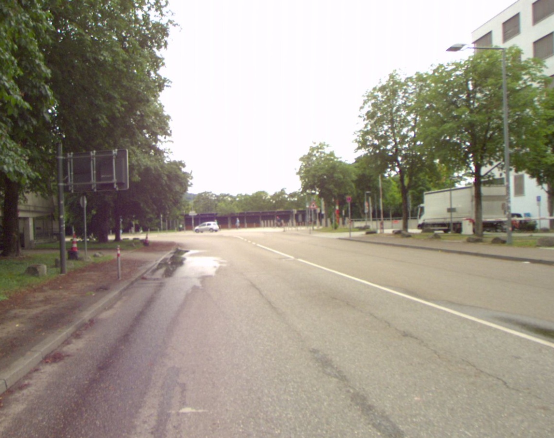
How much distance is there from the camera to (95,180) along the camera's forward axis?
44.1ft

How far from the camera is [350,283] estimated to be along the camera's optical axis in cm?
1202

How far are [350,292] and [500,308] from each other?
303 centimetres

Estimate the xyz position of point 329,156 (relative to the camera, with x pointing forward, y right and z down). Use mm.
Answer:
(48757, 5034, -6644)

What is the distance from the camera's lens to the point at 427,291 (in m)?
10.5

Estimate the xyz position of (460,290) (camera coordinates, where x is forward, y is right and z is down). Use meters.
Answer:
(10.58, 3.90, 1.61)

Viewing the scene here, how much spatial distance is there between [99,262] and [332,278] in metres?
10.4

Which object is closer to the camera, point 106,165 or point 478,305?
point 478,305

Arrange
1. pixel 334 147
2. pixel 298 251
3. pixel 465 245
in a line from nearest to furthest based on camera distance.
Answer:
pixel 465 245 → pixel 298 251 → pixel 334 147

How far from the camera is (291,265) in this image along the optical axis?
56.8 feet

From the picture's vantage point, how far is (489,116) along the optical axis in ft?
74.2

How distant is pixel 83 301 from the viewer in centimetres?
907

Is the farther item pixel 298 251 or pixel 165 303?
pixel 298 251

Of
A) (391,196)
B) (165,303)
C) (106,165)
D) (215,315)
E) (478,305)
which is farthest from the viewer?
(391,196)

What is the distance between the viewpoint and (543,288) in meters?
10.8

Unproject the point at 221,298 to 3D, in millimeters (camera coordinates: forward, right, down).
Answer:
(10025, -1365, 1836)

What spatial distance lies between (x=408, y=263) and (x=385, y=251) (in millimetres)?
5650

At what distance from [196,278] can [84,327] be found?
7304 mm

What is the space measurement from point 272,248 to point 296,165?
99.1ft

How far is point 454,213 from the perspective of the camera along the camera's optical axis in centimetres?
3605

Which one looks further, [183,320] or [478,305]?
[478,305]

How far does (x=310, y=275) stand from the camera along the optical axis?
1389 cm

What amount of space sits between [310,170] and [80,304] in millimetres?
40389
